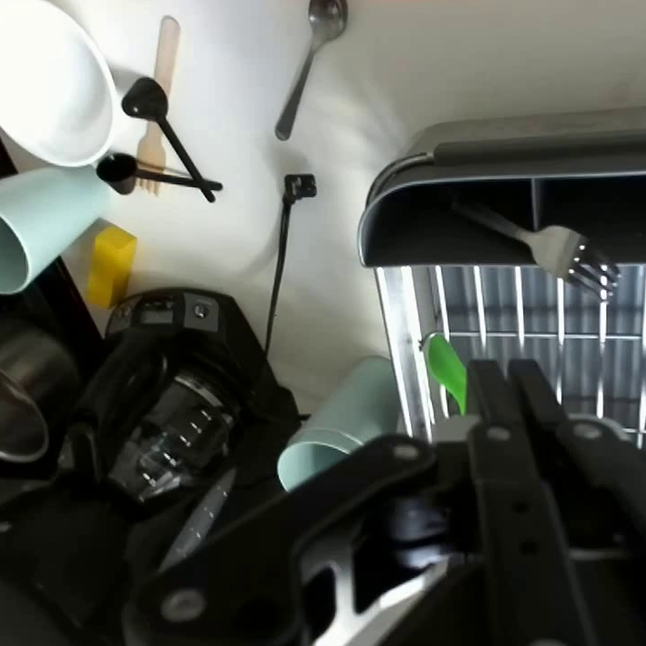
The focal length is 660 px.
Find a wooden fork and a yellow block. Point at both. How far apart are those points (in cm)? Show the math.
Wooden fork: at (150, 150), depth ≈ 58.5 cm
Yellow block: at (114, 249), depth ≈ 63.0 cm
Difference in the image plane ≈ 9.7 cm
Depth difference = 63.0 - 58.5 = 4.5 cm
Straight-line distance = √(difference in the image plane² + depth difference²) = √(9.7² + 4.5²) = 10.7 cm
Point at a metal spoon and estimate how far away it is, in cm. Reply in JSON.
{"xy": [327, 25], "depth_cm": 47.7}
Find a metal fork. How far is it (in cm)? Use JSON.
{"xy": [564, 254], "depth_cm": 35.6}
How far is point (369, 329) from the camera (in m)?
0.63
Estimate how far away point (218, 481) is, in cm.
59.1
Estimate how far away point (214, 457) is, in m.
0.62
